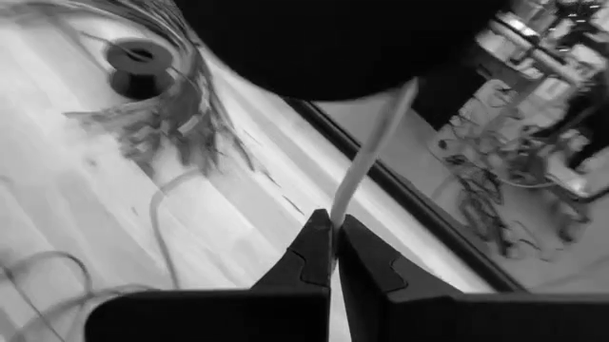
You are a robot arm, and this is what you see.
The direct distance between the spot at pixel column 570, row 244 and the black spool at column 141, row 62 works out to 261.5 cm.
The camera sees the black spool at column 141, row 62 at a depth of 32.4 cm.
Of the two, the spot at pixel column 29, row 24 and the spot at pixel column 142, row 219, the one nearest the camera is the spot at pixel column 142, row 219.
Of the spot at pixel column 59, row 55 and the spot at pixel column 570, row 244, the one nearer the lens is the spot at pixel column 59, row 55.
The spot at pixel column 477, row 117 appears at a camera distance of 240.1 cm.
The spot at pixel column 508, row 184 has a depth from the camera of 218.2 cm.
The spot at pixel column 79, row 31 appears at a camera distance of 36.5 cm.
